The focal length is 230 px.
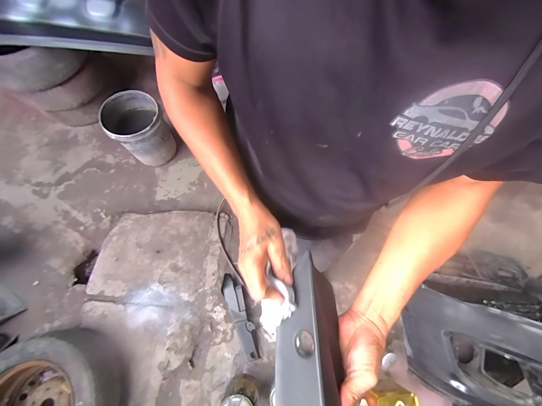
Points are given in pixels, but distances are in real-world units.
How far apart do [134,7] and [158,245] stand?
1.133 metres

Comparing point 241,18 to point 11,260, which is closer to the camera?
point 241,18

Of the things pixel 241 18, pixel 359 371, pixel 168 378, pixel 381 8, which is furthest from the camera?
pixel 168 378

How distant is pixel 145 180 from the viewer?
1494mm

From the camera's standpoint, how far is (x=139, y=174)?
1.512m

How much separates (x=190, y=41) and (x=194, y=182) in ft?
4.219

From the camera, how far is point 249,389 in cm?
96.0

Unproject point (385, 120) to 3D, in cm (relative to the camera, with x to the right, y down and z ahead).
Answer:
(9.8, -7.1, 19.6)

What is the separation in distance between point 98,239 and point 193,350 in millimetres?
880

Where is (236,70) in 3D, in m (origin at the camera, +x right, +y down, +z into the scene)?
(-0.033, -0.125, 0.216)

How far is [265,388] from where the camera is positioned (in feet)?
3.614

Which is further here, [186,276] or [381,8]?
[186,276]

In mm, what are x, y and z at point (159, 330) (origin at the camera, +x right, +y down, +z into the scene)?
(-577, 659, 1182)

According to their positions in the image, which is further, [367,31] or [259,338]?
[259,338]

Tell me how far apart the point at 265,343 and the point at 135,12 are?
1659mm

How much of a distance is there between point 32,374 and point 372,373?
1.529m

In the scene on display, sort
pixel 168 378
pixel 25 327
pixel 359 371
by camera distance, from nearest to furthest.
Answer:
pixel 359 371, pixel 168 378, pixel 25 327

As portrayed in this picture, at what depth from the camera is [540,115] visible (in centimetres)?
18.2

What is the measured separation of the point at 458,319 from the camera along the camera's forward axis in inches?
39.88

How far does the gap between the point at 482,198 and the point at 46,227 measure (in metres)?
1.967

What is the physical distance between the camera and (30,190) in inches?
56.03

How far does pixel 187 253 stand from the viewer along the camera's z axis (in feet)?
4.205

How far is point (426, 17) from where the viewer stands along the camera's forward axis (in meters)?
0.140
